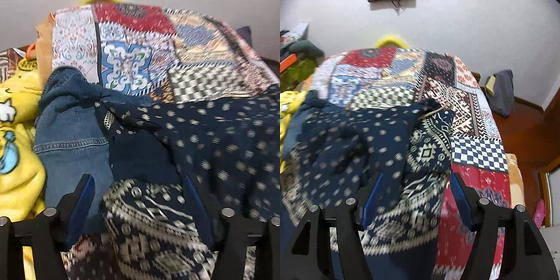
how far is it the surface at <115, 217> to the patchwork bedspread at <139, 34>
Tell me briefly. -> About 41.6 centimeters.
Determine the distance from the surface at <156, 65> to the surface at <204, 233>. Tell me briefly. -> Around 40.6 centimeters.
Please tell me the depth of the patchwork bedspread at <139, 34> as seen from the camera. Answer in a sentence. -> The camera is 39.6 centimeters from the patchwork bedspread at <139, 34>.
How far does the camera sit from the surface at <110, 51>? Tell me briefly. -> Close to 34.0 centimeters.
